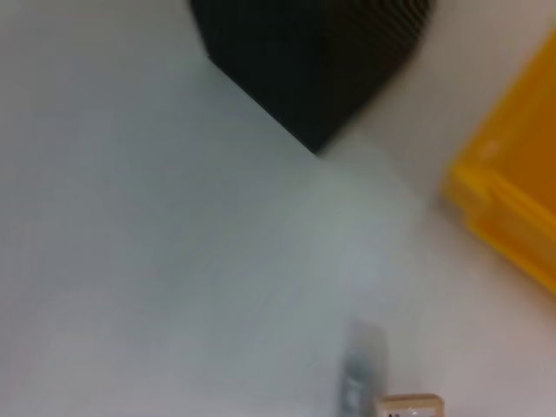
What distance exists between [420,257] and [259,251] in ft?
0.232

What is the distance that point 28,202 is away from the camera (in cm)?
24.0

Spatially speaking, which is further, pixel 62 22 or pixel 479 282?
pixel 62 22

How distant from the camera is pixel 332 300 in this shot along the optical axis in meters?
0.227

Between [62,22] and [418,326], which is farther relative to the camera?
[62,22]

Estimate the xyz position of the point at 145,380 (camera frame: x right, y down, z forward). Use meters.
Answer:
(-0.058, 0.072, 0.223)

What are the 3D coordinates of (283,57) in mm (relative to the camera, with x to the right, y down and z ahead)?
(0, -51, 177)

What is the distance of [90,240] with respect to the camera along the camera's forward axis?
23.6 cm

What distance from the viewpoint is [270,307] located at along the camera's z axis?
0.228 m

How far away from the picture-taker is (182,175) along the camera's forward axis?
9.47 inches

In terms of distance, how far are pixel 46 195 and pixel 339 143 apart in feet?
0.443

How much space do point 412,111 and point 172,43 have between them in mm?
118

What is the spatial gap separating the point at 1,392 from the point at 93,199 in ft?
0.295

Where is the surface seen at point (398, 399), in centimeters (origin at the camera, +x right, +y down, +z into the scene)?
(4.5, 7.4, 20.8)

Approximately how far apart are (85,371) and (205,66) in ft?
0.481

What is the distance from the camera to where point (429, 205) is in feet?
0.768

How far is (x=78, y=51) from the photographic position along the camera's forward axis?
0.834 ft

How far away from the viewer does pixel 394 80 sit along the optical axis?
0.246m

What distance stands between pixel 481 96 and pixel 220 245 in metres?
0.137

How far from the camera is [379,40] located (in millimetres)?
186

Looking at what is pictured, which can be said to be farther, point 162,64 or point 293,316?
point 162,64
